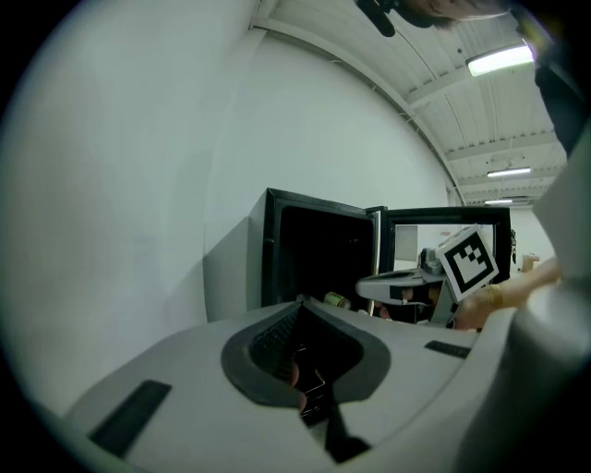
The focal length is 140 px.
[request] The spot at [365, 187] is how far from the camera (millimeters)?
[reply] Around 902 mm
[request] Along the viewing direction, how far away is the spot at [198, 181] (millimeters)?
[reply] Around 448 mm
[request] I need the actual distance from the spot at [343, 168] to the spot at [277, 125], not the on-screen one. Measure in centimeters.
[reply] Around 48 cm
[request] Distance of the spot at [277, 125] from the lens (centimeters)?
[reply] Around 64 cm
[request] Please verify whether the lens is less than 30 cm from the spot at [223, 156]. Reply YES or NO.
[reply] NO
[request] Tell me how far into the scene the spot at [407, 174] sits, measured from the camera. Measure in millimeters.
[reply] Around 1235 mm
